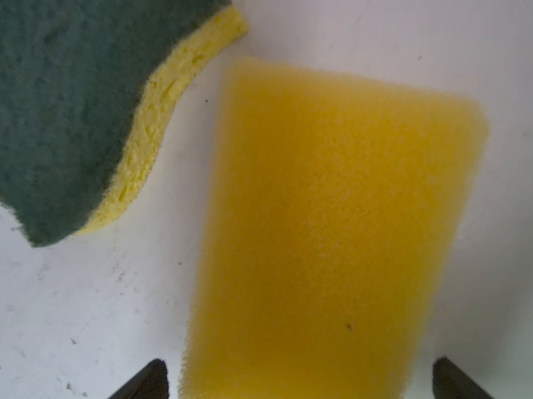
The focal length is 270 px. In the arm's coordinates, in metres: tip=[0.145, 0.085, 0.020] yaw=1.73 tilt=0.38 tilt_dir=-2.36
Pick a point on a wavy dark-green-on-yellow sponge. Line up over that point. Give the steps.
Wavy dark-green-on-yellow sponge: at (81, 62)
Spot straight below the gripper: (305, 347)
Gap right in the image ≈ -0.067 m
Gap up in the image ≈ 0.097 m
Image right, in the arm's axes = (cos(yaw), sin(yaw)) = (cos(1.73), sin(1.73)) = (-0.159, 0.987)
Image up, in the arm's axes = (-sin(yaw), cos(yaw)) = (-0.987, -0.159)
Move = gap right · image right + gap up · image up = -0.067 · (-0.159, 0.987) + 0.097 · (-0.987, -0.159) = (-0.085, -0.082) m
Target = tip + move = (0.145, 0.085) + (-0.085, -0.082) = (0.060, 0.003) m
Length of the move = √((-0.085)² + (-0.082)²) = 0.118 m
Already lined up (within 0.02 m)? 0.118 ≥ 0.02, so no
